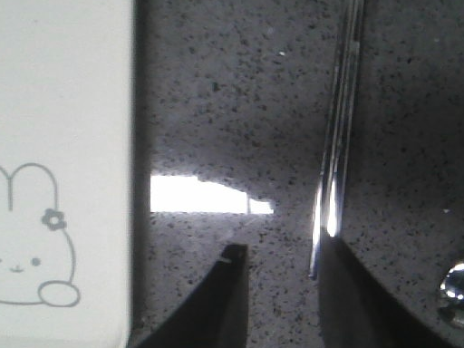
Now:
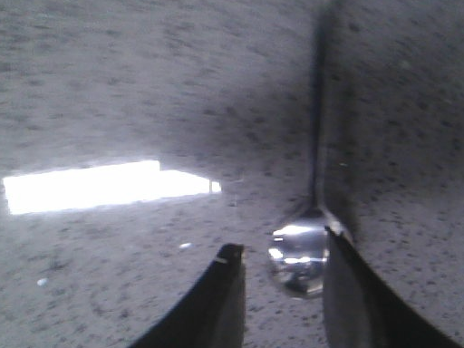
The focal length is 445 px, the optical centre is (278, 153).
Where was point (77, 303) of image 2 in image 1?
[259, 301]
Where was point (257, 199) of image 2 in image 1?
[434, 232]
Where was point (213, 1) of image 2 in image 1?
[427, 57]
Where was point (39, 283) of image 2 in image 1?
hidden
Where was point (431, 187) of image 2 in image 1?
out of view
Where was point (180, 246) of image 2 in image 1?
hidden
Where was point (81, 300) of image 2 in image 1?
[263, 299]
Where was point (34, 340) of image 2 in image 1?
hidden
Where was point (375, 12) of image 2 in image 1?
out of view
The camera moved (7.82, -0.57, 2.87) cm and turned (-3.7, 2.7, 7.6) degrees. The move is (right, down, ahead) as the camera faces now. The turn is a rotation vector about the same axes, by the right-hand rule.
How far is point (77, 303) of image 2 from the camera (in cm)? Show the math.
In image 1: (259, 301)
Lens distortion: small
Corrected for the turn = (259, 301) rotated by (3.7, -2.7, -7.6) degrees = (256, 273)
Shift in x = 256 - 77 = 179 px
Pixels from centre = 256 - 278 = -22 px
Depth = (focal length * move right - pixels from centre * move ahead) / shift = (445 * 7.82 - (-22) * 2.87) / 179 = (3479.9 - (-63.14)) / 179 = 3543.04 / 179 = 19.8 cm
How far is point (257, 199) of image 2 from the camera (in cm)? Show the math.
In image 1: (434, 232)
Lens distortion: small
Corrected for the turn = (434, 232) rotated by (3.7, -2.7, -7.6) degrees = (417, 182)
Shift in x = 417 - 257 = 160 px
Pixels from centre = 417 - 278 = 139 px
Depth = (focal length * move right - pixels from centre * move ahead) / shift = (445 * 7.82 - 139 * 2.87) / 160 = (3479.9 - 398.93) / 160 = 3080.97 / 160 = 19.3 cm
